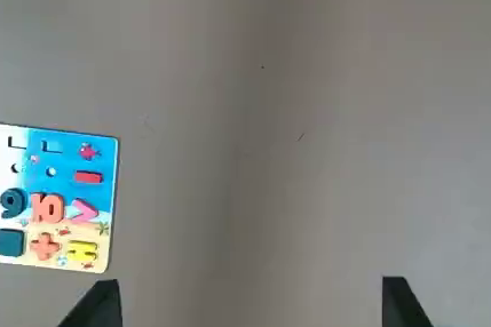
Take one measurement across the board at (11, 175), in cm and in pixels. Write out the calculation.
Real span ≈ 17.8 cm
Endpoints: (3, 262), (17, 126)
Span in the image = sqrt((17 - 3)^2 + (262 - 126)^2) = 137 px
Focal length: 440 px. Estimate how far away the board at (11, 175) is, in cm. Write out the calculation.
Distance = focal length * real span / span in the image = 440 * 17.8 / 137 = 57.2 cm
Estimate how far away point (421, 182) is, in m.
0.576
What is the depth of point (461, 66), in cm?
56.5
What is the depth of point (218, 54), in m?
0.557
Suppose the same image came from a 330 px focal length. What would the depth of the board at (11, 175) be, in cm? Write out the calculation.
Distance = focal length * real span / span in the image = 330 * 17.8 / 137 = 42.9 cm
